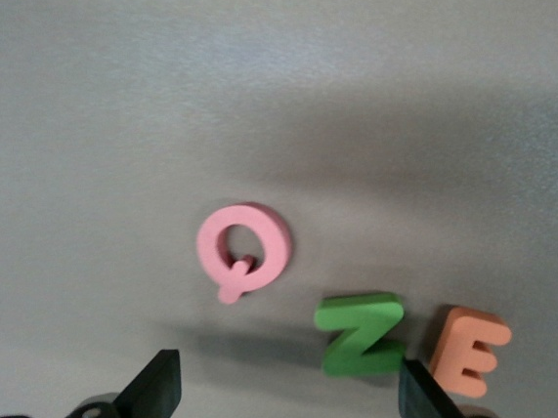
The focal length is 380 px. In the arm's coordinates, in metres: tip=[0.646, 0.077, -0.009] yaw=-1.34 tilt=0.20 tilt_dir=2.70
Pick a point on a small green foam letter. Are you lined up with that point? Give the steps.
Small green foam letter: pixel (367, 316)
Where the gripper would land: (292, 370)
Gap right in the image ≈ 0.032 m
Gap up in the image ≈ 0.036 m
Image right, in the arm's axes = (cos(yaw), sin(yaw)) = (cos(-1.34), sin(-1.34)) = (0.229, -0.973)
Image up, in the arm's axes = (-sin(yaw), cos(yaw)) = (0.973, 0.229)
Move = gap right × image right + gap up × image up = 0.032 × (0.229, -0.973) + 0.036 × (0.973, 0.229) = (0.042, -0.023) m
Goal = tip + move = (0.646, 0.077) + (0.042, -0.023) = (0.688, 0.054) m
Distance to move = √(0.042² + (-0.023)²) = 0.048 m
Lined up (within 0.02 m)? 0.048 ≥ 0.02, so no
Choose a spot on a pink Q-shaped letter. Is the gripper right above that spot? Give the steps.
Pink Q-shaped letter: pixel (233, 276)
Where the gripper would land: (292, 370)
Gap right in the image ≈ -0.018 m
Gap up in the image ≈ 0.049 m
Image right, in the arm's axes = (cos(yaw), sin(yaw)) = (cos(-1.34), sin(-1.34)) = (0.229, -0.973)
Image up, in the arm's axes = (-sin(yaw), cos(yaw)) = (0.973, 0.229)
Move = gap right × image right + gap up × image up = -0.018 × (0.229, -0.973) + 0.049 × (0.973, 0.229) = (0.044, 0.029) m
Goal = tip + move = (0.646, 0.077) + (0.044, 0.029) = (0.690, 0.106) m
Distance to move = √(0.044² + 0.029²) = 0.053 m
Lined up (within 0.02 m)? 0.053 ≥ 0.02, so no
